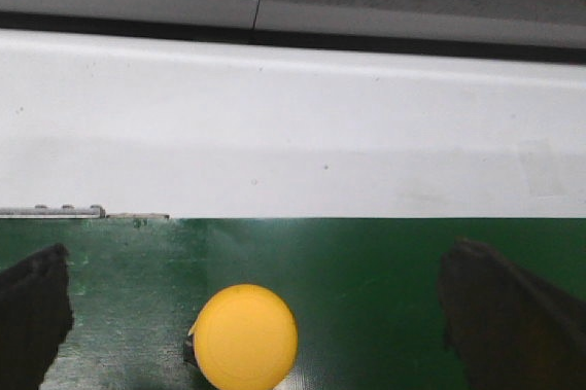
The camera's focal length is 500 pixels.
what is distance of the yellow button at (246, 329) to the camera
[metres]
around 0.165 m

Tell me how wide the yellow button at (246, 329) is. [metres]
around 0.034 m

